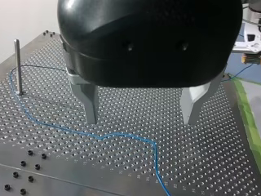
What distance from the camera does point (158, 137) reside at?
64.9 cm

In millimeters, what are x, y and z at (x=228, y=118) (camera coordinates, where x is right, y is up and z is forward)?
(310, -63, 793)

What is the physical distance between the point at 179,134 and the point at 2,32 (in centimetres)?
145.7

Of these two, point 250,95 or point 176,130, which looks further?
point 250,95

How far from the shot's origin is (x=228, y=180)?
1.883 feet

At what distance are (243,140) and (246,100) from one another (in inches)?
10.28

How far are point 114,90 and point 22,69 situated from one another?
0.991 ft

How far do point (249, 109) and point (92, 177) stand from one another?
619 mm

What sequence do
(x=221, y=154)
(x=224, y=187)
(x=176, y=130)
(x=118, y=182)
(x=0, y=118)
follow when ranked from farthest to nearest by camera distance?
(x=176, y=130) → (x=221, y=154) → (x=0, y=118) → (x=224, y=187) → (x=118, y=182)

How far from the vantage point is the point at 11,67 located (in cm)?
78.8

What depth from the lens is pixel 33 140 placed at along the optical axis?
552 mm

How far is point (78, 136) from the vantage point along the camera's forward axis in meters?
0.592

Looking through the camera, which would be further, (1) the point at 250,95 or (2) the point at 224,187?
(1) the point at 250,95

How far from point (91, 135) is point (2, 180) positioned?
214 millimetres

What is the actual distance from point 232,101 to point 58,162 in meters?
0.641

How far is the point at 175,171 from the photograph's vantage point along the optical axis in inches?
22.13

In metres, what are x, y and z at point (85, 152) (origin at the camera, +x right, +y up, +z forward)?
(-0.103, -0.123, 0.555)

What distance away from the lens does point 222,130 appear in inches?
28.65

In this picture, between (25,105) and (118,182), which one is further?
(25,105)

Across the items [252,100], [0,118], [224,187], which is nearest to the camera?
[224,187]

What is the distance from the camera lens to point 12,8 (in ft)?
5.012

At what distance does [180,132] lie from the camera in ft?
2.253

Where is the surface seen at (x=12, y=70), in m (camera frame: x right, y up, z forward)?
(-0.369, 0.086, 0.771)
